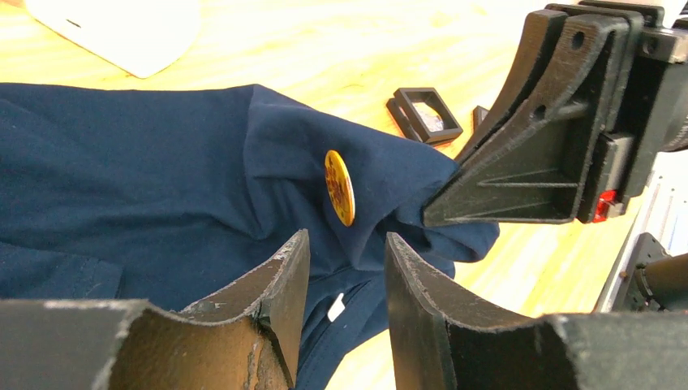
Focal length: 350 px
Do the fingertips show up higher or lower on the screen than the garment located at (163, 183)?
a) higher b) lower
b
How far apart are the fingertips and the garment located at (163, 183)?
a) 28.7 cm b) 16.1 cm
b
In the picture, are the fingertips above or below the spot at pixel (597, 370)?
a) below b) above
b
